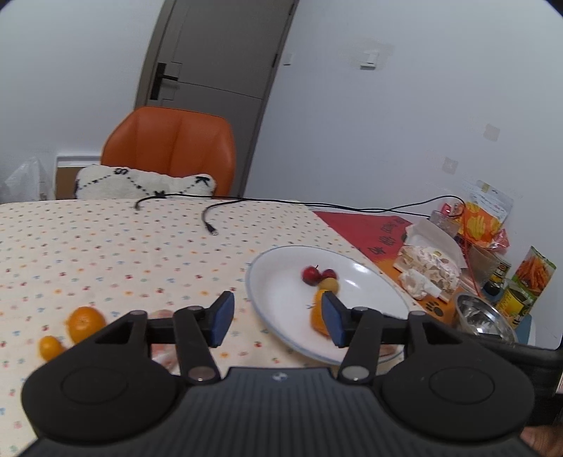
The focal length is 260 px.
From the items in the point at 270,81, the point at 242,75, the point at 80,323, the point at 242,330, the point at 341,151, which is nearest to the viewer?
the point at 80,323

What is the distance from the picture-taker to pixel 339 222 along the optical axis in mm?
626

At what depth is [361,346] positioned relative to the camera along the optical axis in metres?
0.073

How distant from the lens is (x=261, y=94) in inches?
63.98

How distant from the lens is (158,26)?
1.040m

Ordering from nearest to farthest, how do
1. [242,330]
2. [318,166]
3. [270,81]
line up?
[242,330], [318,166], [270,81]

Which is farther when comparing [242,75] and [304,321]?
[242,75]

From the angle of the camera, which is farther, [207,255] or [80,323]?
[207,255]

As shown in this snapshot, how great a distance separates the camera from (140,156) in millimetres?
779

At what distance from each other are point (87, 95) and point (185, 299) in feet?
5.087

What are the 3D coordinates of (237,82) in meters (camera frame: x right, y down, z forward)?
(-0.280, -1.002, 1.494)

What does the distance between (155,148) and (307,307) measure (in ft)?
2.541

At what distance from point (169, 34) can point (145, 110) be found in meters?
0.831

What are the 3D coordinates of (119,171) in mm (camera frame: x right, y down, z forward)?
(-497, -196, 686)

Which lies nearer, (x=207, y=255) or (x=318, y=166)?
(x=207, y=255)

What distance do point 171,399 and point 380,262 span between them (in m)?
0.498

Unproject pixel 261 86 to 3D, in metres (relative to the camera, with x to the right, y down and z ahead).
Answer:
(-0.129, -1.016, 1.590)

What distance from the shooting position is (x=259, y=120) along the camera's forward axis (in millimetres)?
1724

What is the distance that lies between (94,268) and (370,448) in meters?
0.328

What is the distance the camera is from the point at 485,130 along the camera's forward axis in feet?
1.984

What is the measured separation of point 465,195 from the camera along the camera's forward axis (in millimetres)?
697

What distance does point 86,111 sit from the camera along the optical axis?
1091 mm

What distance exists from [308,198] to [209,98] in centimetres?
91.3
